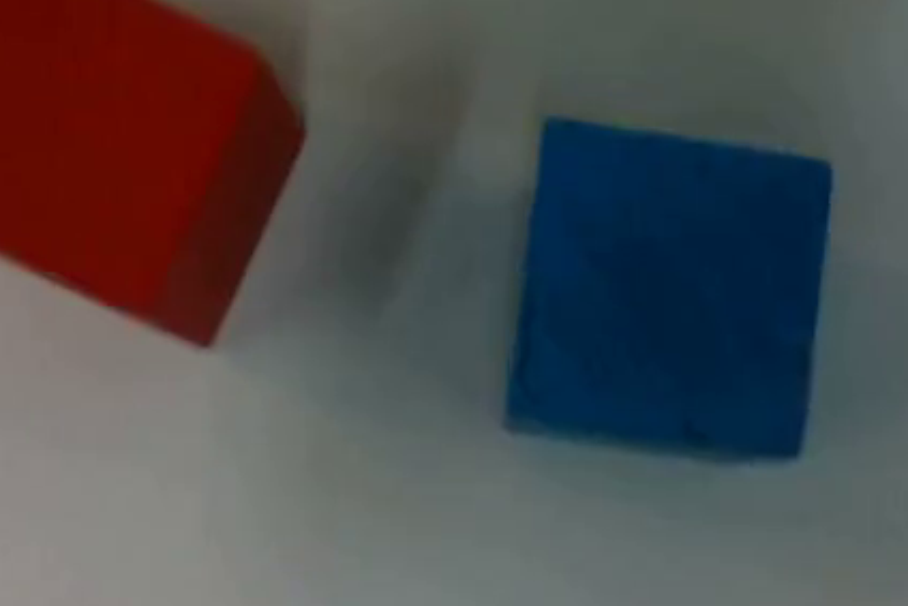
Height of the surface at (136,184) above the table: 4.8 centimeters
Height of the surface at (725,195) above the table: 5.0 centimeters
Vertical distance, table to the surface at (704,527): 0.0 centimeters
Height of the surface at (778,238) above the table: 5.0 centimeters
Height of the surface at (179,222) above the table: 4.7 centimeters
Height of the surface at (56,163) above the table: 4.8 centimeters
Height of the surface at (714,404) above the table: 5.0 centimeters
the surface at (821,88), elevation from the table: 0.0 centimeters
